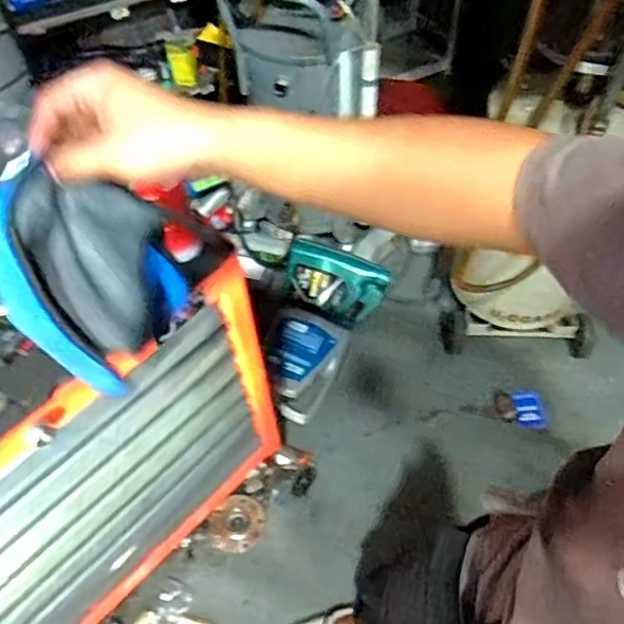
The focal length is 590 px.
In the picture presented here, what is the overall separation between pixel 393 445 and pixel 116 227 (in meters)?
1.287

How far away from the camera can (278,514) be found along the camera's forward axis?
57.32 inches

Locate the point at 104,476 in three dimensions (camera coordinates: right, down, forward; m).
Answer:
(-0.319, 0.253, 0.913)

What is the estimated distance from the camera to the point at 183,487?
3.943 feet

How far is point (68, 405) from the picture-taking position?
0.727 meters

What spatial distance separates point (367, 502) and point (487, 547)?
3.260ft

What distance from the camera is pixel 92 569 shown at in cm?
107.0

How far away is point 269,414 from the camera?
1266mm

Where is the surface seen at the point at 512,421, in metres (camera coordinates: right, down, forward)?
(0.537, 0.293, 1.592)

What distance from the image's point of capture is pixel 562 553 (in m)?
0.379

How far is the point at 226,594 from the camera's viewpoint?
136.3cm

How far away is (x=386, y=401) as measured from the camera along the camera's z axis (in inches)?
65.30

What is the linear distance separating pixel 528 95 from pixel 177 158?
1.060 m

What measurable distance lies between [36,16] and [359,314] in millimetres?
1245

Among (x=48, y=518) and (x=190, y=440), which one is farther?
(x=190, y=440)

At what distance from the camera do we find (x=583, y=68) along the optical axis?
109.4cm

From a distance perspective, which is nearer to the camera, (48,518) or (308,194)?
(308,194)

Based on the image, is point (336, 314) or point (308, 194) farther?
point (336, 314)

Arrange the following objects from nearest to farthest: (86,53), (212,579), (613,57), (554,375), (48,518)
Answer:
(48,518)
(613,57)
(212,579)
(554,375)
(86,53)

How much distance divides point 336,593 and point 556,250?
1273 millimetres

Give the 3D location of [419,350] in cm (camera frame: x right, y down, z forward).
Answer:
(30.9, 11.1, 171.1)

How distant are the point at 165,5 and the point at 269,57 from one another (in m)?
0.689

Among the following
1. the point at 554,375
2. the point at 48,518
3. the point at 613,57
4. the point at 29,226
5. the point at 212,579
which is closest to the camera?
the point at 29,226
